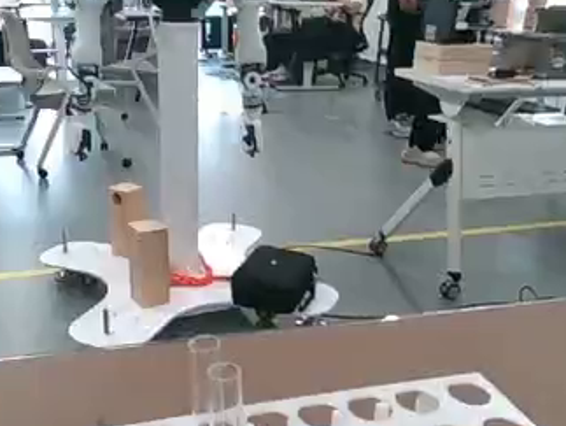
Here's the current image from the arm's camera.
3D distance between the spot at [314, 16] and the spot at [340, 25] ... 26 cm
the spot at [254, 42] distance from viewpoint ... 212 cm
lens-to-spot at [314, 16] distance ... 668 cm
